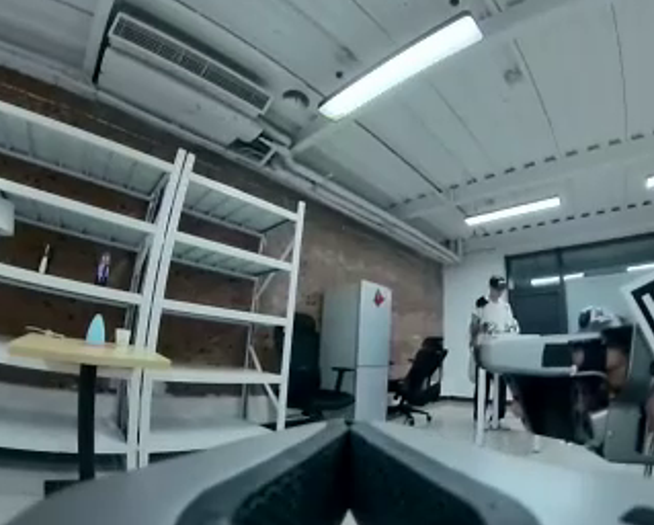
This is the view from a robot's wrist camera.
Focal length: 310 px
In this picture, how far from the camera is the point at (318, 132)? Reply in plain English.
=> Estimated at 2.67 metres.
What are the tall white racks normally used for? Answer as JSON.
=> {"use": "storing things on shelves"}
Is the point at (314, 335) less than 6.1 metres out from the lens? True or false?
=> True.
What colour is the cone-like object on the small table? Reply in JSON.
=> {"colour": "light blue"}
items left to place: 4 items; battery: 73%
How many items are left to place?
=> There are 4 items left to place.
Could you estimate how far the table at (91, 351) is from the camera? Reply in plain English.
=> Around 1.02 metres.
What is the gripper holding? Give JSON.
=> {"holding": null}
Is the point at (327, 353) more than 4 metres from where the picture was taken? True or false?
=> False.
